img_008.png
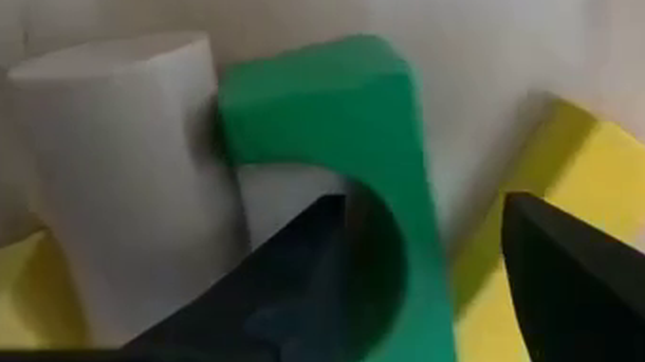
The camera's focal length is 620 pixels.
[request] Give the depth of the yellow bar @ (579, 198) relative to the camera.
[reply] 11.9 cm
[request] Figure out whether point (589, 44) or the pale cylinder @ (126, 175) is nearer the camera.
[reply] the pale cylinder @ (126, 175)
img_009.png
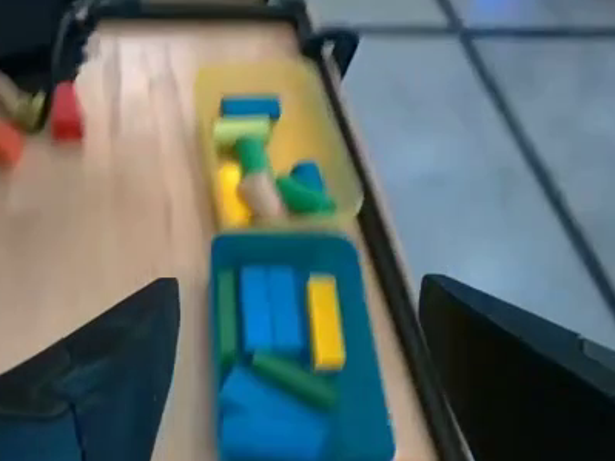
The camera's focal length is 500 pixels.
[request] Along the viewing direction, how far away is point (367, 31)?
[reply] 198.5 cm
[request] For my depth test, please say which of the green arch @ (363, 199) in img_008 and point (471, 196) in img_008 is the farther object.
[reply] point (471, 196) in img_008
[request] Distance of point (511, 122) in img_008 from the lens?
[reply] 12.4 cm
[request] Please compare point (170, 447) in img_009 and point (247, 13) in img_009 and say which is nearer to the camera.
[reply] point (170, 447) in img_009
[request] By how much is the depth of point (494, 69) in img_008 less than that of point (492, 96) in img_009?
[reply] 188.1 cm
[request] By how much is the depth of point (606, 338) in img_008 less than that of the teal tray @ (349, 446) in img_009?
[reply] 32.7 cm
